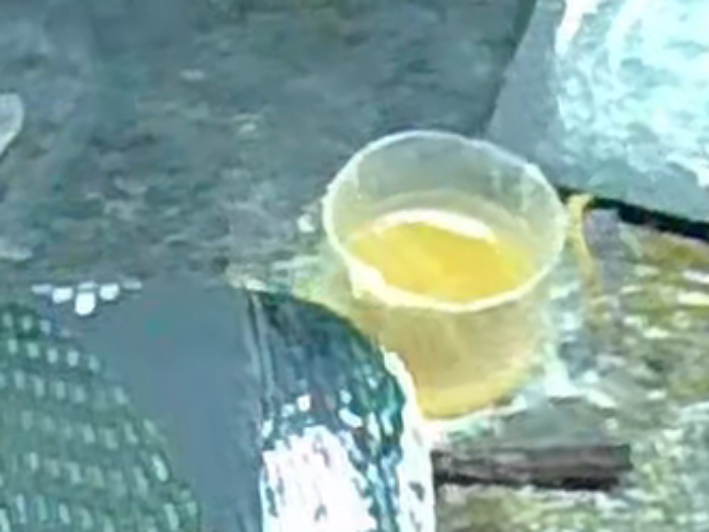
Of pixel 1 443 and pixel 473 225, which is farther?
pixel 473 225

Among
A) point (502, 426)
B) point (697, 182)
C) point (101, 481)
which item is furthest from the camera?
point (697, 182)

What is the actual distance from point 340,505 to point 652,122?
0.385m

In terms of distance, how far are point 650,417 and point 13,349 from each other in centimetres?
33.2

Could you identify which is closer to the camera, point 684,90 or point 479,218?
point 479,218

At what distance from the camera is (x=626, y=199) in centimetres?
54.1

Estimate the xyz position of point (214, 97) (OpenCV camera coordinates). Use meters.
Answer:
(-0.047, -0.057, 0.569)

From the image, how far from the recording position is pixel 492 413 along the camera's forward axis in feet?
1.586

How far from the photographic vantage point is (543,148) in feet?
1.793

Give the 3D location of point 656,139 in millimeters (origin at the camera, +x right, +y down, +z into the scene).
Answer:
(97, -40, 545)

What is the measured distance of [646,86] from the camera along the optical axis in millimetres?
551

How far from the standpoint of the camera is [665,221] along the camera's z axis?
541 millimetres

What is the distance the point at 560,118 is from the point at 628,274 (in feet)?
0.194

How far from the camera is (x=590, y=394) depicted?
1.621ft

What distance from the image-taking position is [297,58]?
0.582 m

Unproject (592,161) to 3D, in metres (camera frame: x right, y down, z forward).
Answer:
(0.076, -0.034, 0.545)

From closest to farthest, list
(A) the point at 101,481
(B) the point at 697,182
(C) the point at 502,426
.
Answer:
1. (A) the point at 101,481
2. (C) the point at 502,426
3. (B) the point at 697,182

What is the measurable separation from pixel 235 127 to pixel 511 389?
0.135m

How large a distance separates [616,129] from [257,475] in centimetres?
38.5

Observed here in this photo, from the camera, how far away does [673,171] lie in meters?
0.540

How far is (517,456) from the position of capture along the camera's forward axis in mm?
476

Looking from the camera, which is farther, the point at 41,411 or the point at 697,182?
the point at 697,182

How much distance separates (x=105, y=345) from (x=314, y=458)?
2.8cm
